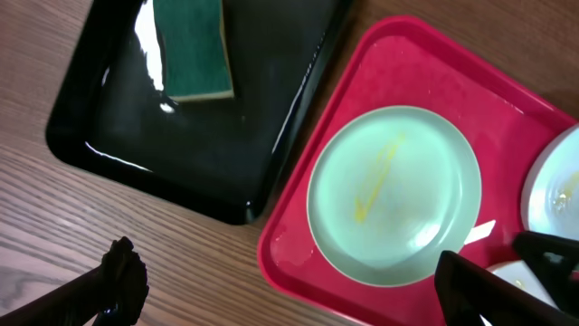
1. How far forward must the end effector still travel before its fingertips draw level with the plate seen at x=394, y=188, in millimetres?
roughly 197 millimetres
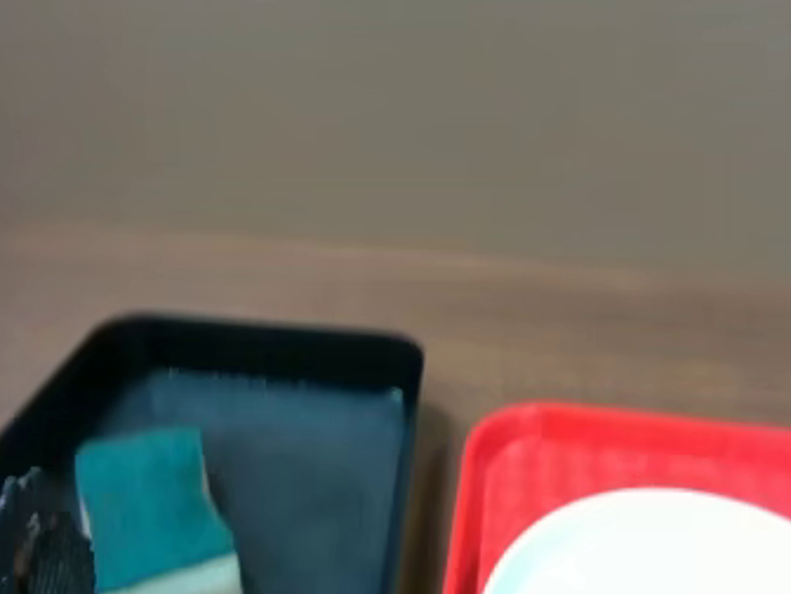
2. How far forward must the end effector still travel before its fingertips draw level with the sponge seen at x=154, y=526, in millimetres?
roughly 161 millimetres
